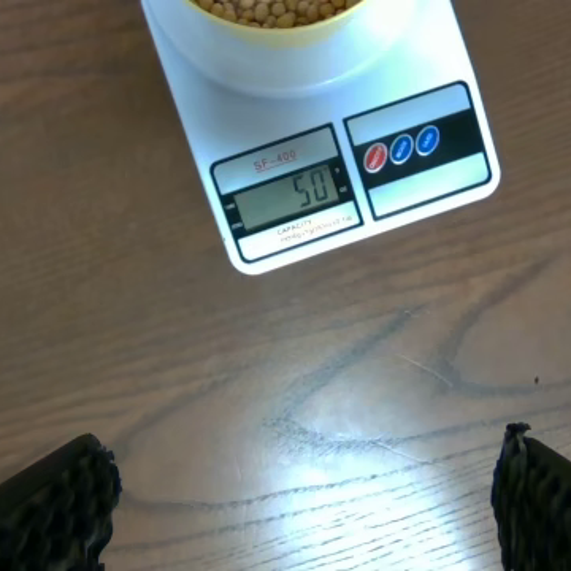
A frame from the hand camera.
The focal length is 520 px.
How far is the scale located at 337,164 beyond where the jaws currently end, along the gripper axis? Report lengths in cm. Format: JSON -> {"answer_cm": 20}
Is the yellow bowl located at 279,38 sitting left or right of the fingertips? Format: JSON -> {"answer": "left"}
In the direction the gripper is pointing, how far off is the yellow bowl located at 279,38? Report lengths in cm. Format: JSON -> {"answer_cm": 16}
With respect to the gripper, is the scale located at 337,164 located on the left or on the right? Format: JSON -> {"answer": "right"}
